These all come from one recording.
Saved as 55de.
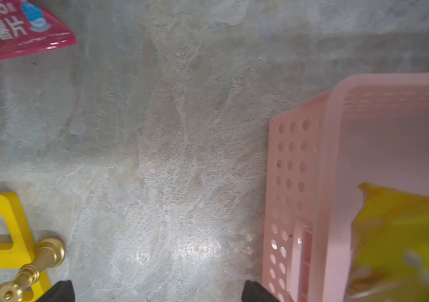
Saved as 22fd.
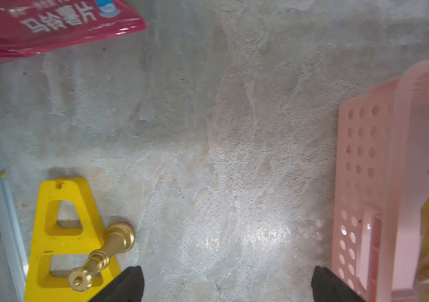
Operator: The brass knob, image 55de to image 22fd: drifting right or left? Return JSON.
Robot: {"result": "right"}
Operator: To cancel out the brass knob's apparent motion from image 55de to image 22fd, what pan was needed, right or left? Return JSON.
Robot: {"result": "right"}
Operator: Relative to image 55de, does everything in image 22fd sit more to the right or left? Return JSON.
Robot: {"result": "right"}
